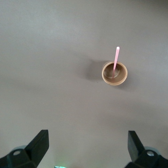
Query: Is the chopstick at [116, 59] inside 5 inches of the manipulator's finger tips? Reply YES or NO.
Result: NO
